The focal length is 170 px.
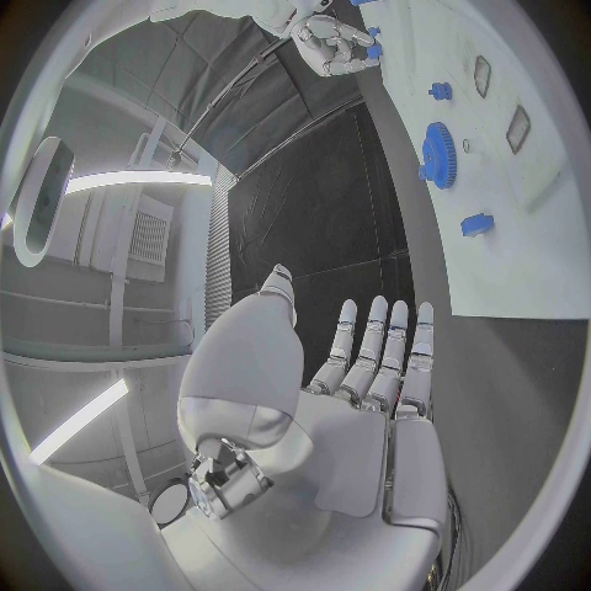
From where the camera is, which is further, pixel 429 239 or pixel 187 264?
pixel 187 264

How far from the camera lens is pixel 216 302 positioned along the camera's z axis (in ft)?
4.83

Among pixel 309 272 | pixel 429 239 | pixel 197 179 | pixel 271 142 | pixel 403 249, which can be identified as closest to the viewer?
pixel 429 239

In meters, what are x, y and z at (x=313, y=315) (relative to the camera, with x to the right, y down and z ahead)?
(0.085, 0.073, 0.863)

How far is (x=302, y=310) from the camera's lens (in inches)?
35.50

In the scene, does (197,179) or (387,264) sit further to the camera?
(197,179)

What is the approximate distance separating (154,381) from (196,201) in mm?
1865

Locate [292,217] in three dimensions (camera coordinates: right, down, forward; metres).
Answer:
(-0.026, -0.384, 0.953)

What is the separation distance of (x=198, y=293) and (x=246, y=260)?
0.86 meters

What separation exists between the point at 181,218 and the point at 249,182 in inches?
56.70

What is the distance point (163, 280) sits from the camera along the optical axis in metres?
1.71

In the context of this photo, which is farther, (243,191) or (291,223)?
(243,191)

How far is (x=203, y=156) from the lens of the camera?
192.0cm

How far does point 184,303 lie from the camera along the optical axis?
1.81 meters

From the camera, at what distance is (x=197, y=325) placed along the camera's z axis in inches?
65.00

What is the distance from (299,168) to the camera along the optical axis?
932mm

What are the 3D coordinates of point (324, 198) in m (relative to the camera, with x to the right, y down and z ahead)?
(0.148, -0.428, 0.839)

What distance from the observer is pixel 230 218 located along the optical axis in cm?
130.8

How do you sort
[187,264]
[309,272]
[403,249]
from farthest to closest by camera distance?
1. [187,264]
2. [309,272]
3. [403,249]

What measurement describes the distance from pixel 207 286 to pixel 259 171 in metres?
1.01

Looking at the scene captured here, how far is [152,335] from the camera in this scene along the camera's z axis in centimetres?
158.9

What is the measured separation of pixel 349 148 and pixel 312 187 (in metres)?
0.28

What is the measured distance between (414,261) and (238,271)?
46.41 inches
